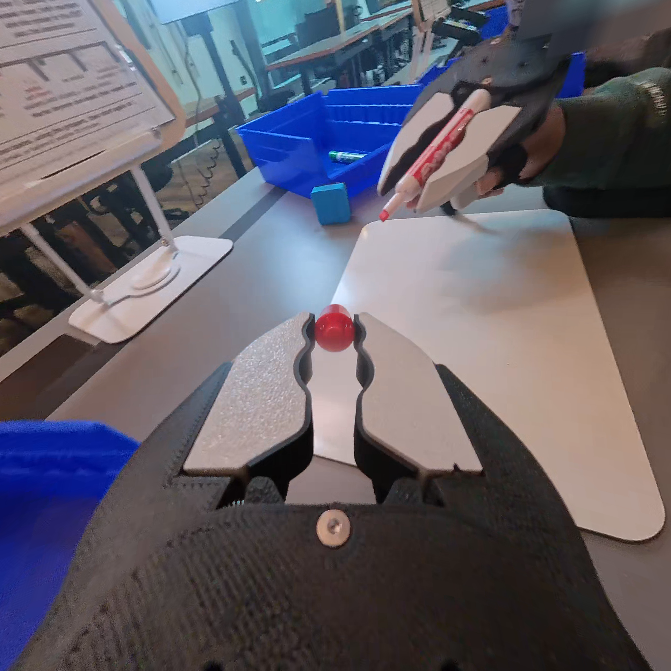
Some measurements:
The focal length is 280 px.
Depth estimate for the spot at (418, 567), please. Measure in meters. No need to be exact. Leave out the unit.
0.05
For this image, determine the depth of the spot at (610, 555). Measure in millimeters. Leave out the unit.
139
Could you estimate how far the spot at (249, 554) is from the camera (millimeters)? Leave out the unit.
46
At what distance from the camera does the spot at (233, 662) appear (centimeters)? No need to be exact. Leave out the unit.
4
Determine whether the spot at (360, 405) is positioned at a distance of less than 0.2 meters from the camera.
yep
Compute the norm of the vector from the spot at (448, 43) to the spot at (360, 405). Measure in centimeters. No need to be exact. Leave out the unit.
167
